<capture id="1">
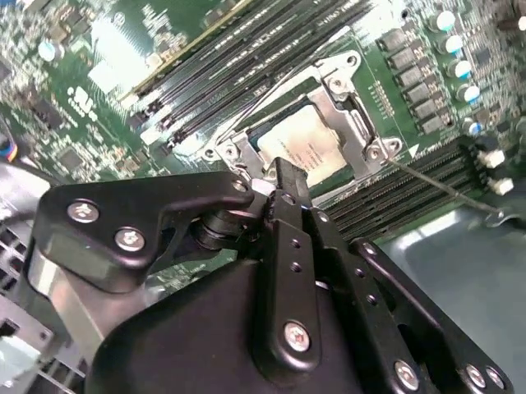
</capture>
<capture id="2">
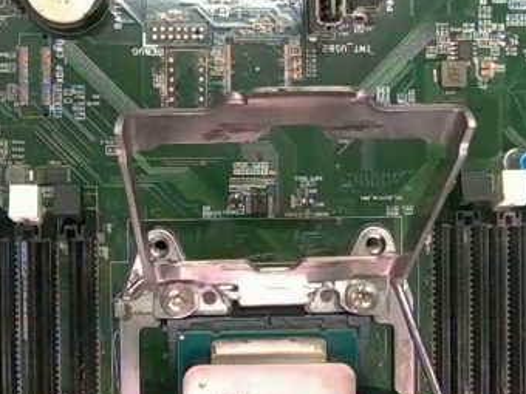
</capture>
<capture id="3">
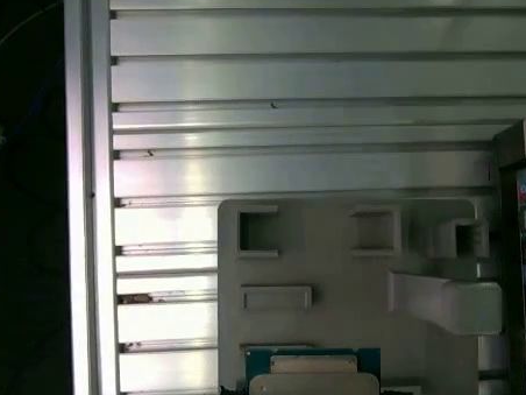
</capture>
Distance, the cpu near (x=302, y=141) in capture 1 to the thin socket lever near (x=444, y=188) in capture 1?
Approximately 9.8 centimeters.
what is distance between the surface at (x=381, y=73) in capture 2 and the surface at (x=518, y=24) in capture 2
Approximately 4.0 centimeters.
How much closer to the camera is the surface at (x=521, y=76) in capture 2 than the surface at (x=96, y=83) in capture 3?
23.3 centimeters.
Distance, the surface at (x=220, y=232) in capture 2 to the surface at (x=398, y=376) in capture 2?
Approximately 6.0 centimeters.
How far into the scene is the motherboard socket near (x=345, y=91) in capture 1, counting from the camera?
Approximately 17.6 centimeters.
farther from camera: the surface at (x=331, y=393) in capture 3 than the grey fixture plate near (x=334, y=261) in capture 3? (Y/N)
N.
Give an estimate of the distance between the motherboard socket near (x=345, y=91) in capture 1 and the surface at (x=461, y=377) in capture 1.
Approximately 14.0 centimeters.
